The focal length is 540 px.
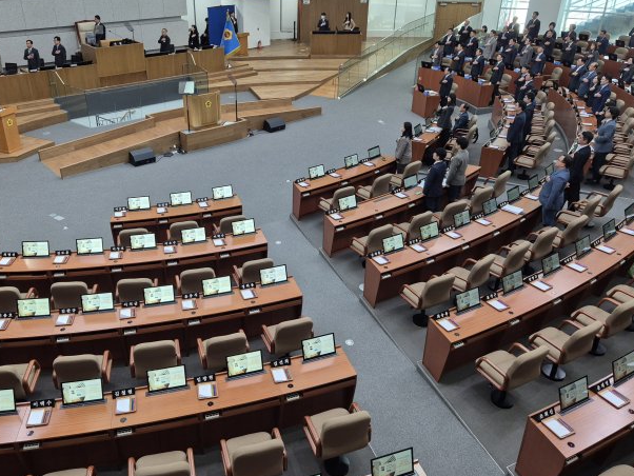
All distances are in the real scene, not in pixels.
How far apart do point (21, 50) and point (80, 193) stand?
25.3 feet

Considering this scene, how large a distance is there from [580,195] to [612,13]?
14.6 meters

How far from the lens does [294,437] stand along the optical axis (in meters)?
5.78

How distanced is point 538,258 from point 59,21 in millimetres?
15113

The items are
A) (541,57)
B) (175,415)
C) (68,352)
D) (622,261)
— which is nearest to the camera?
(175,415)

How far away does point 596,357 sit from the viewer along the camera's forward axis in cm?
698

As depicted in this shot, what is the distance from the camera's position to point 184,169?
40.3 feet

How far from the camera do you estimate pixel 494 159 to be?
11.6 meters

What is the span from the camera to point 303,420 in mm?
5712

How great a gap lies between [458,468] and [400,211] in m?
4.70

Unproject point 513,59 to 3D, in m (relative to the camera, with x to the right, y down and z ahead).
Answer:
(6.38, -5.83, 17.70)

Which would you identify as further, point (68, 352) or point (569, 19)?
point (569, 19)

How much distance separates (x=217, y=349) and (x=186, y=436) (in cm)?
96

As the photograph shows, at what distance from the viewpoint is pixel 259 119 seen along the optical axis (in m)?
14.9

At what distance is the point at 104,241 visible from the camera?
9.28 metres

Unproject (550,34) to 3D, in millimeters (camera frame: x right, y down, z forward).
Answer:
(7766, -6824, 18184)

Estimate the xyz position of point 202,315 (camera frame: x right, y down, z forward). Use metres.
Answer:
(-1.37, 0.92, 6.40)

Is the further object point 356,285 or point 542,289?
point 356,285

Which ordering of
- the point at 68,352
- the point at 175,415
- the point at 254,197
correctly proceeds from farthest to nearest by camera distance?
1. the point at 254,197
2. the point at 68,352
3. the point at 175,415

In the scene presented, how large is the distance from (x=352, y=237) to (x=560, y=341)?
3612 mm

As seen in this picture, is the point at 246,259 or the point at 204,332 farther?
the point at 246,259

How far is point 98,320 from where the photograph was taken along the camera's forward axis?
20.5 ft

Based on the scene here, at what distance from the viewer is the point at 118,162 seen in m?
12.4
